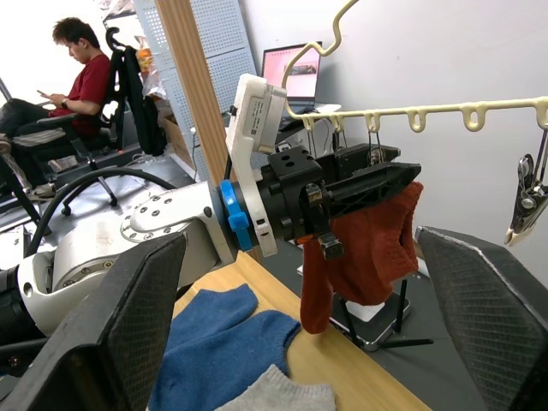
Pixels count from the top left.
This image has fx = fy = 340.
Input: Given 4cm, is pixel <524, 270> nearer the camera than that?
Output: No
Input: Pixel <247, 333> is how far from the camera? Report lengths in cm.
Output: ~40.8cm
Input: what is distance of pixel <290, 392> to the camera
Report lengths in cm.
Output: ~34.2cm
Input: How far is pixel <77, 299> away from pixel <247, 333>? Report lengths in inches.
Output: ~9.8in
